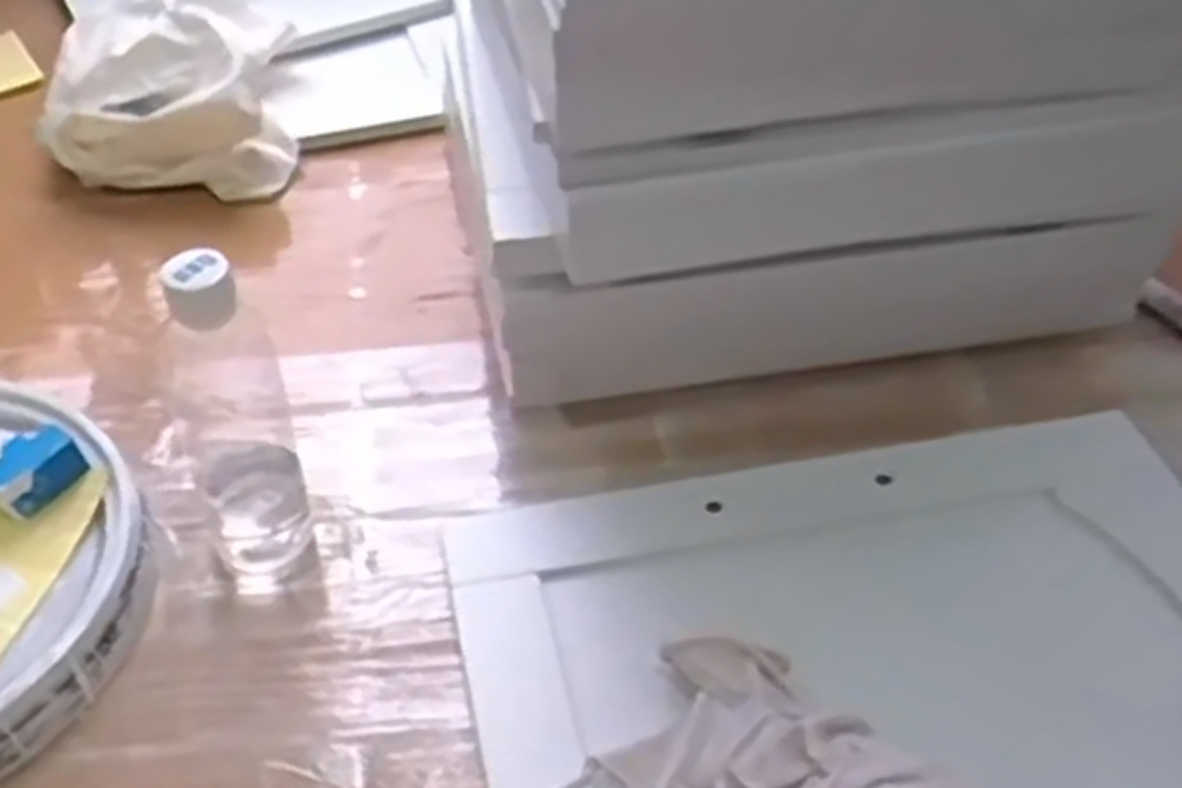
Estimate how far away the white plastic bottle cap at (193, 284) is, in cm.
59.0
